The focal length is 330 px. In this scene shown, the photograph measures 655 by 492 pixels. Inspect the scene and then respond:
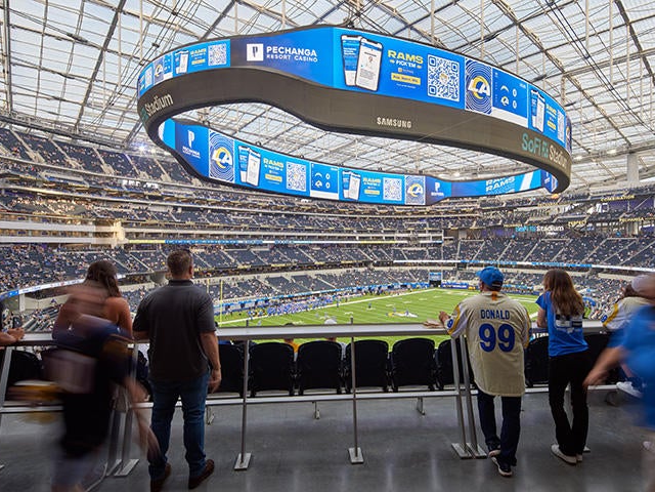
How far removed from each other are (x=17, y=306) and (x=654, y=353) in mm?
29347

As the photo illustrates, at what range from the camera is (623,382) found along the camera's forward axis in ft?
12.2

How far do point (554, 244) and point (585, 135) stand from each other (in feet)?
84.7

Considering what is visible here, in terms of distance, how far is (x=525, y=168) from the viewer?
31.6 m

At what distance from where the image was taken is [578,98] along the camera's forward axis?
18.9 m

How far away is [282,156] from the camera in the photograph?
6587mm

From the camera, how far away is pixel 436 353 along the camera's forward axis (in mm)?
3638

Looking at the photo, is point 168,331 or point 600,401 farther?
point 600,401

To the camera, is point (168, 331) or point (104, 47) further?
point (104, 47)

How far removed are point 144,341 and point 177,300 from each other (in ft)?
1.51

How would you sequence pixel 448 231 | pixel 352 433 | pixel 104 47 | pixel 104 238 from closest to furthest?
pixel 352 433
pixel 104 47
pixel 104 238
pixel 448 231

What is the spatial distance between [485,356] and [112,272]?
9.54 feet

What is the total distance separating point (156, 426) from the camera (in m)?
2.41

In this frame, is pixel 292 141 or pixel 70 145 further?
pixel 70 145

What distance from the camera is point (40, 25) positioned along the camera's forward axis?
1383 cm

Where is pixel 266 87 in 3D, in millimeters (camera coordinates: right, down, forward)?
(-565, -1480, 3141)

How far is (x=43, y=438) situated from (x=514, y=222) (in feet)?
191

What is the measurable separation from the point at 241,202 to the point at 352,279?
18462 mm

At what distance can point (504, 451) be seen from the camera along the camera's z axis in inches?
101

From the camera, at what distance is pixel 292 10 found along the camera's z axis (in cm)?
1363

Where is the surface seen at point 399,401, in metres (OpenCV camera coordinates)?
(0.87, 1.86, 3.98)

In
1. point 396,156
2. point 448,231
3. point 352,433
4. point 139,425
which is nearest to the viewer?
point 139,425

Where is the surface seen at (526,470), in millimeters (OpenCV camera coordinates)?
(1592, 1793, 2617)
